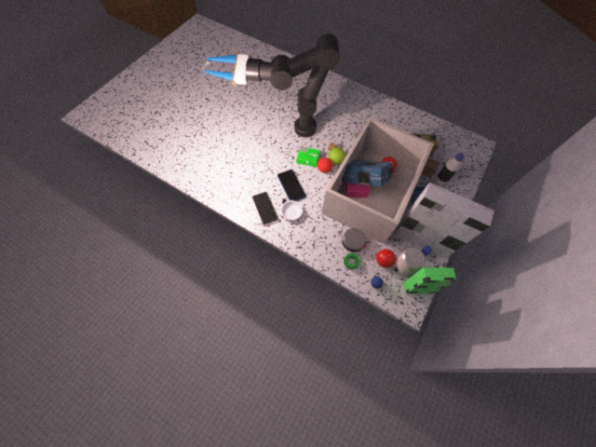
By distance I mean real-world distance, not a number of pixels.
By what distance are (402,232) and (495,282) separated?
0.409 meters

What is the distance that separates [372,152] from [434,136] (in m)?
0.257

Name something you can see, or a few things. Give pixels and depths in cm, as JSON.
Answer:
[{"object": "bottle", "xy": [450, 169], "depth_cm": 117.9}, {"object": "box", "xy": [368, 172], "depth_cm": 110.0}, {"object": "can", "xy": [409, 263], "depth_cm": 99.4}]

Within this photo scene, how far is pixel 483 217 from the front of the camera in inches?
34.69

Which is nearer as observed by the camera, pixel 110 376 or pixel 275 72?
pixel 275 72

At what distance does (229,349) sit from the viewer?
5.019 feet

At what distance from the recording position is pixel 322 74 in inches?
42.63

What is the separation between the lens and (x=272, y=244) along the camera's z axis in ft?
3.709

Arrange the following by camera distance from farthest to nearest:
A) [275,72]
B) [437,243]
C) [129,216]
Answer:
1. [129,216]
2. [437,243]
3. [275,72]

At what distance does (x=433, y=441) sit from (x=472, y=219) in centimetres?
112.3

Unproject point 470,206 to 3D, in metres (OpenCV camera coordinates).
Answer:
(0.504, -0.050, 0.896)

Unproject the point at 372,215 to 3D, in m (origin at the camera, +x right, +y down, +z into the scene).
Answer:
(0.249, -0.026, 1.018)

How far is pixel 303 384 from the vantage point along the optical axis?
57.96 inches

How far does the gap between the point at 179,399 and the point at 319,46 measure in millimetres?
1597

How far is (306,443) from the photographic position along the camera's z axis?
1.370m

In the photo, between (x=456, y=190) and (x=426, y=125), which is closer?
(x=456, y=190)

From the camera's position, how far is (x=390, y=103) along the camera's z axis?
4.769 feet

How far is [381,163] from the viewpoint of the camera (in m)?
1.131
